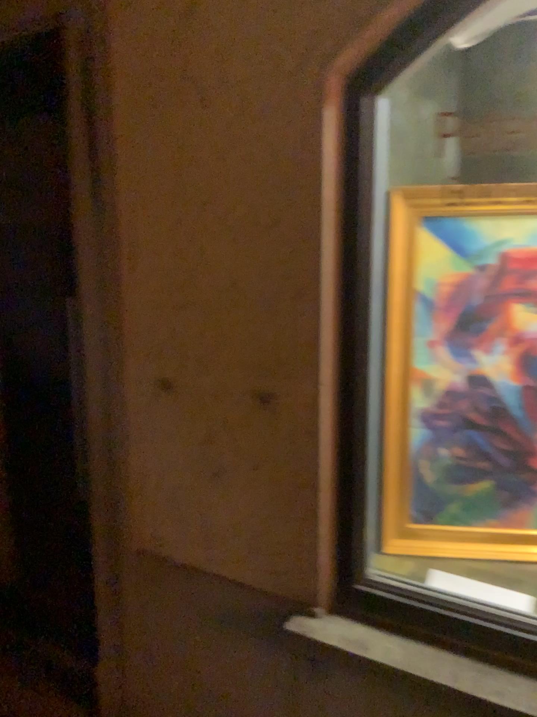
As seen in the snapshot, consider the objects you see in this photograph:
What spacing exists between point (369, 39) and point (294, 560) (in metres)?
1.07

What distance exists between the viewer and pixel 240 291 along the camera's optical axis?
1.31 metres

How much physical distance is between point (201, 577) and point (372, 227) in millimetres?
935

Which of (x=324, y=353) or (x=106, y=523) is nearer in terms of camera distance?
(x=324, y=353)

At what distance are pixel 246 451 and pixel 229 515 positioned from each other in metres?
0.17

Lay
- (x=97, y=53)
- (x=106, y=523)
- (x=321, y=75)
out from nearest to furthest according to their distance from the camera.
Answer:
(x=321, y=75) < (x=97, y=53) < (x=106, y=523)

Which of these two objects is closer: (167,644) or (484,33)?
(167,644)

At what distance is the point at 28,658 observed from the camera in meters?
2.08

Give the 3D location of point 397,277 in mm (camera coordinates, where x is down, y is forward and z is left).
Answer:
(-180, 1481, -319)

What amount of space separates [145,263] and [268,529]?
69 centimetres

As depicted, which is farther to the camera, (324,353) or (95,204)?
(95,204)

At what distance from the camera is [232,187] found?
1.29m

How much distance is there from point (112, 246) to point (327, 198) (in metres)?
0.58

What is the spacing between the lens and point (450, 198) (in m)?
1.36

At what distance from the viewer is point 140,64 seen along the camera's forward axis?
1368mm

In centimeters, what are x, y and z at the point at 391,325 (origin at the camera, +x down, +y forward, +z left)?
(-6, 150, -31)

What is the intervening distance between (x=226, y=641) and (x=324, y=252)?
97cm

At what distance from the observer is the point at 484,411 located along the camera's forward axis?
4.94 feet

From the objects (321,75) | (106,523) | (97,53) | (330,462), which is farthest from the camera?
(106,523)

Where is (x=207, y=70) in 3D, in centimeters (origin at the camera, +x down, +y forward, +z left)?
(-59, 127, 13)

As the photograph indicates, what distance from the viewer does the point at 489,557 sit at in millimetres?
1468

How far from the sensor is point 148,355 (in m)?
1.49

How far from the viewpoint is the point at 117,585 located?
1644 mm
